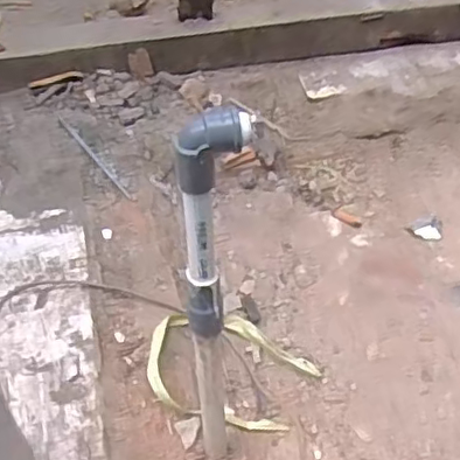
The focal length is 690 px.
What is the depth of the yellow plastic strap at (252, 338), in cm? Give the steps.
Edges: (151, 336), (322, 378)
Real span: about 23.0 cm
Span in pixels = sqrt((322 - 151)^2 + (378 - 336)^2) = 176 px
Distance from the camera = focal length * real span / span in pixels = 690 * 23.0 / 176 = 90.2 cm
